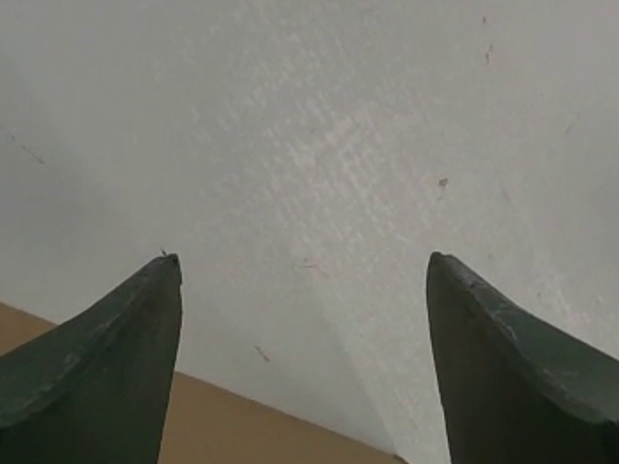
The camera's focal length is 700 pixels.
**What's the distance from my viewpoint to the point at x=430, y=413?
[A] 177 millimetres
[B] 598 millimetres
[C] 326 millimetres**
C

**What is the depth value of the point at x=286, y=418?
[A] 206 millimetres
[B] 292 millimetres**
B

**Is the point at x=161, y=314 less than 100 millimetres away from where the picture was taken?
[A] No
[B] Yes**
A

